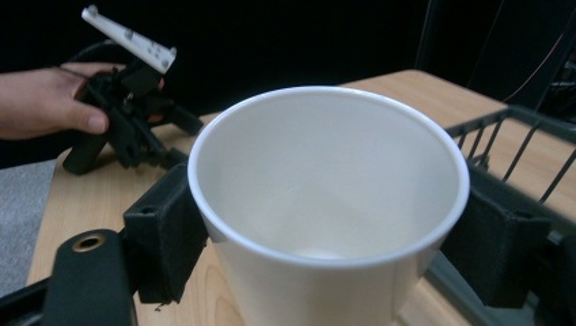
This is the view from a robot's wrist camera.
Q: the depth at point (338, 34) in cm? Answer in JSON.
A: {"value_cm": 120.1}
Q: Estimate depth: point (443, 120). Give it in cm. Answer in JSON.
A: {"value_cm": 41.3}
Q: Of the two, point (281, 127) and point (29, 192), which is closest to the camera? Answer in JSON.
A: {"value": "point (281, 127)"}
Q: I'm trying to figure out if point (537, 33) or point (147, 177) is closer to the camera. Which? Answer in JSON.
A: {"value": "point (147, 177)"}
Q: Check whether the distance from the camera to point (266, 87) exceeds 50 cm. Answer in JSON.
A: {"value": true}
